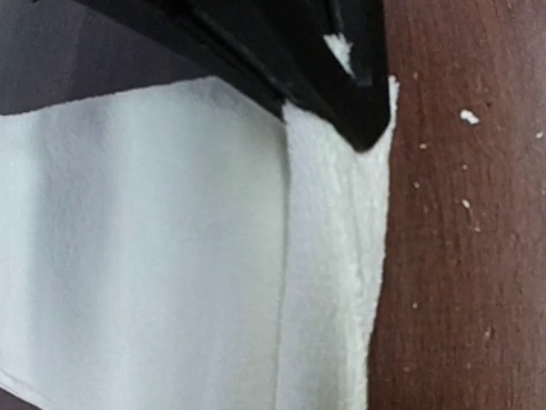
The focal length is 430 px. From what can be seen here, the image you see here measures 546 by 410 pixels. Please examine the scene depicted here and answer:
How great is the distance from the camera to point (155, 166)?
0.489ft

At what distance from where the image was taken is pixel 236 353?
12.1cm

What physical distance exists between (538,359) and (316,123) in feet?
0.257

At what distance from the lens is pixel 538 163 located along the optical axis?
0.315 ft

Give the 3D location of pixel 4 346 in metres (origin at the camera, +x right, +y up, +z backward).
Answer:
(-0.136, -0.067, -0.181)

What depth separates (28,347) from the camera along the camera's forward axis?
170 millimetres

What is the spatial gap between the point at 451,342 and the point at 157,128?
0.390 ft

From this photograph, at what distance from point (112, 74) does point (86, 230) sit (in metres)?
0.070

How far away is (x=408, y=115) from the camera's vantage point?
11.5cm

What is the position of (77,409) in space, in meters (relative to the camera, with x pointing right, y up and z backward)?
(-0.081, -0.081, -0.152)

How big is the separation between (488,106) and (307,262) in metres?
0.065

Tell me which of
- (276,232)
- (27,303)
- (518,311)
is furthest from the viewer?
(27,303)

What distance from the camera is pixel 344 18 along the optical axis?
0.091 m

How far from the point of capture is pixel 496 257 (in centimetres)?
9.7

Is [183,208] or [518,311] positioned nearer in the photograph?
[518,311]

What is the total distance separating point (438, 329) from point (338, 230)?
0.037 m

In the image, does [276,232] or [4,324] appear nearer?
[276,232]

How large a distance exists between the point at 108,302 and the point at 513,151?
14.1cm

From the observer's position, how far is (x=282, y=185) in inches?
4.85

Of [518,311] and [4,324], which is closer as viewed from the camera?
[518,311]

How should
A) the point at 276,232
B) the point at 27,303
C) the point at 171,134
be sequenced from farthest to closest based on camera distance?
the point at 27,303
the point at 171,134
the point at 276,232

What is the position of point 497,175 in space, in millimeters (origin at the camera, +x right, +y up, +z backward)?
(57, 8, -101)

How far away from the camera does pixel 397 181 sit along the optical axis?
0.370 feet
